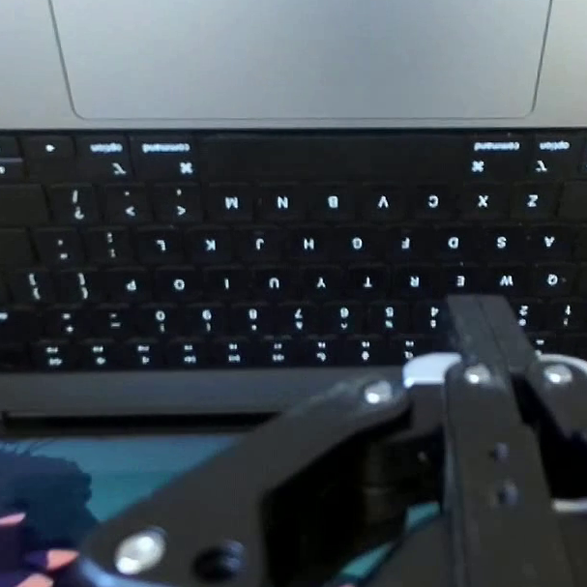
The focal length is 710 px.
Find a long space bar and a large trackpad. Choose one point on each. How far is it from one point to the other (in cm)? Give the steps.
Long space bar: at (243, 156), depth: about 25.5 cm
Large trackpad: at (250, 15), depth: about 22.8 cm
Offset across the image: about 4.1 cm
Depth offset = 25.5 - 22.8 = 2.7 cm
Distance = sqrt(offset across the image^2 + depth offset^2) = sqrt(4.1^2 + 2.7^2) = 4.9 cm
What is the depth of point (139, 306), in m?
0.290
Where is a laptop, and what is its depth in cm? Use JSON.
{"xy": [190, 136], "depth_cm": 25.0}
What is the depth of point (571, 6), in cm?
23.0
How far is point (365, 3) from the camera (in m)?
0.227
